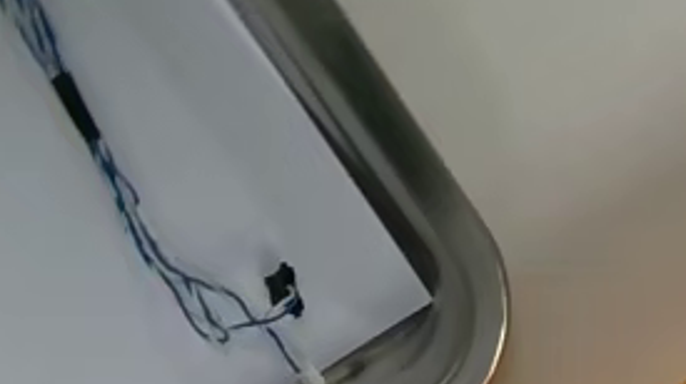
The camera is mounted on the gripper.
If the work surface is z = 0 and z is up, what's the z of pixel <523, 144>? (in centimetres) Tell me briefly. It's 0.0 centimeters up.
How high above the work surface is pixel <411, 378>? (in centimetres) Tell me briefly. It's 1.7 centimeters up.
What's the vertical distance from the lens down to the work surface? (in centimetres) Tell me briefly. It's 27.4 centimeters up.
